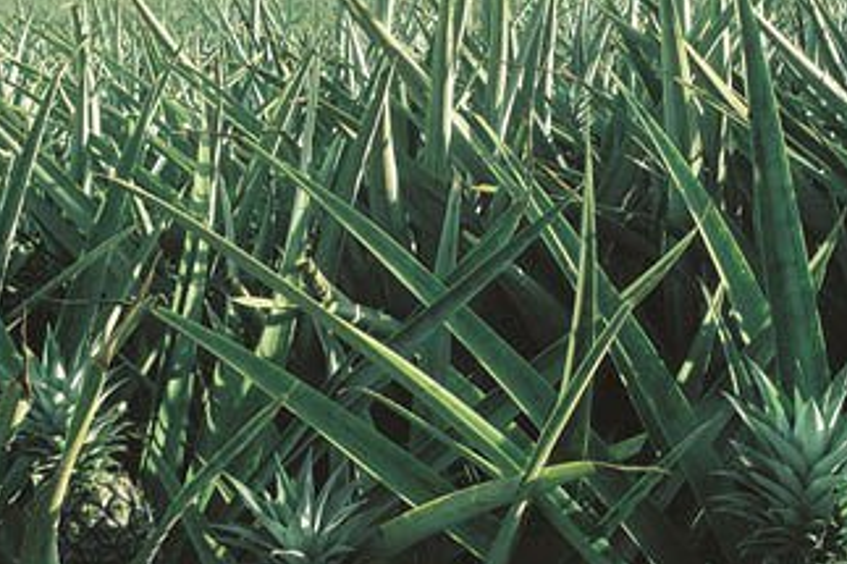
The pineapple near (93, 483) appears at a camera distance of one hundred seventy-one centimetres.
